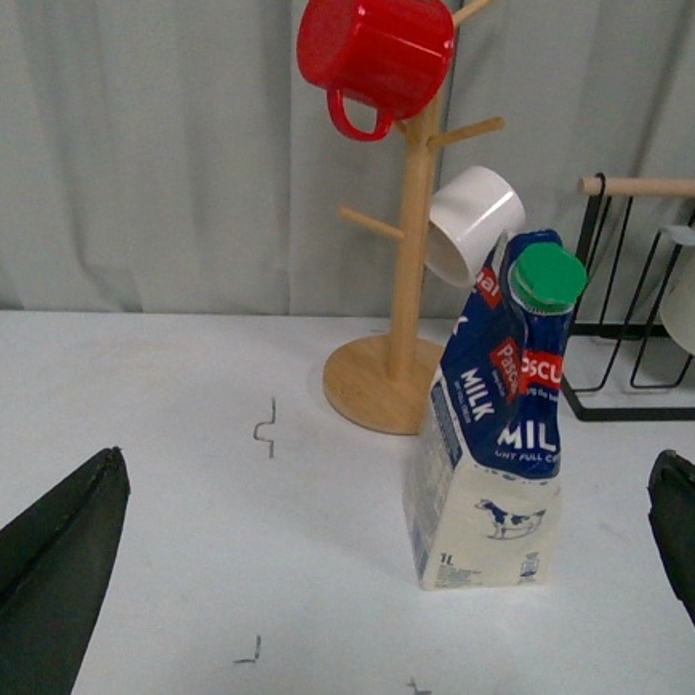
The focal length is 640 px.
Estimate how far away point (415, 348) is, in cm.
52.0
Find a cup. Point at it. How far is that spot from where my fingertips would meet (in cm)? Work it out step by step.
Where the fingertips would meet: at (374, 455), depth: about 10.2 cm
Cup: at (373, 42), depth: about 34.9 cm
Forward = object depth - fingertip depth = 34.9 - 10.2 = 24.7 cm
Right of the fingertips: about 2.2 cm
Down from the fingertips: about -17.4 cm
Total distance = sqrt(forward^2 + right^2 + down^2) = sqrt(24.7^2 + 2.2^2 + (-17.4)^2) = 30.3 cm
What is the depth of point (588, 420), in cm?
50.9
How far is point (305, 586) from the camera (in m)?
0.374
